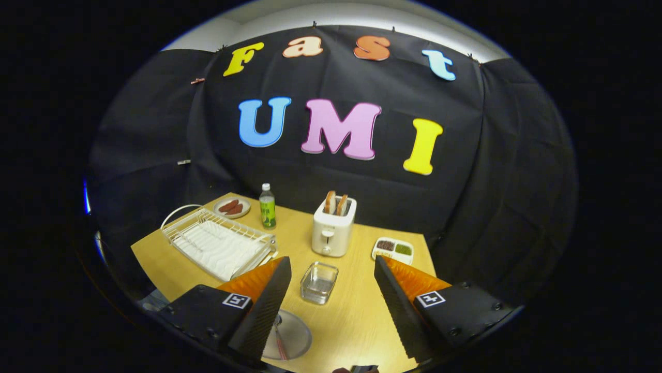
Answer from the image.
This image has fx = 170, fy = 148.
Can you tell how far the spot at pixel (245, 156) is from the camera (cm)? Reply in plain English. In camera coordinates, the spot at pixel (245, 156) has a depth of 86.6cm.
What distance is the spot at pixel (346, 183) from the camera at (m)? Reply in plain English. The spot at pixel (346, 183) lies at roughly 0.839m from the camera.
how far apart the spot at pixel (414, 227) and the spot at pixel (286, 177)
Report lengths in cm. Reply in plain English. The 3D distance between the spot at pixel (414, 227) and the spot at pixel (286, 177) comes to 78.2cm.
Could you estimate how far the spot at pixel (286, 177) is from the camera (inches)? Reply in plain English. The range from the camera to the spot at pixel (286, 177) is 34.5in.
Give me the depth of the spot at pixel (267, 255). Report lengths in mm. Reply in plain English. The spot at pixel (267, 255) has a depth from the camera of 484mm.
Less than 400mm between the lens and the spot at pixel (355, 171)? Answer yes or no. no
